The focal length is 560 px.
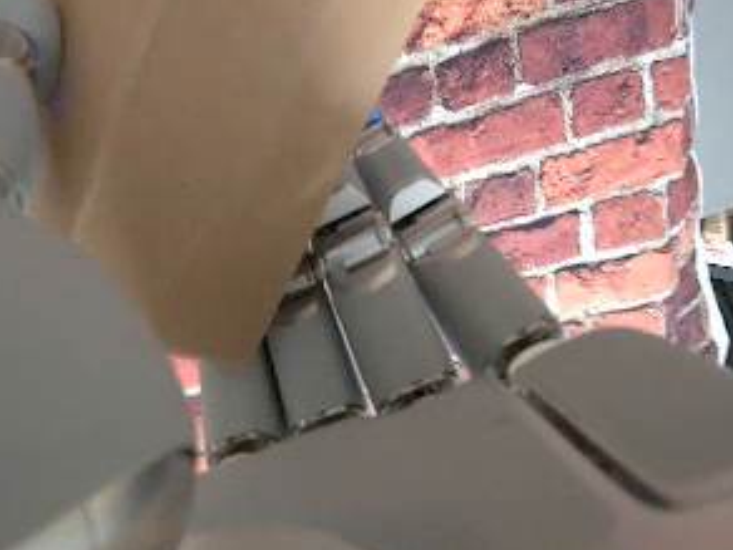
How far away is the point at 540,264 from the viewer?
0.76 metres

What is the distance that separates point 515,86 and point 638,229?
229 mm

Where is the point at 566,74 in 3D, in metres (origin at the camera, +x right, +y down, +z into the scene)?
(0.220, -0.214, 0.715)

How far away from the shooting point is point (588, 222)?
758 millimetres

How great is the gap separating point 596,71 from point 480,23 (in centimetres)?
14.6

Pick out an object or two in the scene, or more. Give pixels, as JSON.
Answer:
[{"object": "cardboard", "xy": [239, 46]}]

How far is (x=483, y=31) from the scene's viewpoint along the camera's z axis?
686 mm

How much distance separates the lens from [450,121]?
0.70 metres

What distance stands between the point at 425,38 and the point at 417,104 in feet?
0.22

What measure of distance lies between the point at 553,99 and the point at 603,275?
212 mm

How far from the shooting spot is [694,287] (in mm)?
811

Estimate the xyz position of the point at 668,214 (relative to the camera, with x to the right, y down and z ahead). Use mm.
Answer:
(355, -67, 780)

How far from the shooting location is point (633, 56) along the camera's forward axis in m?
0.73

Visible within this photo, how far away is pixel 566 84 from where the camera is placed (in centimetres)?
71.8

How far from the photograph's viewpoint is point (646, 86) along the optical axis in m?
0.74
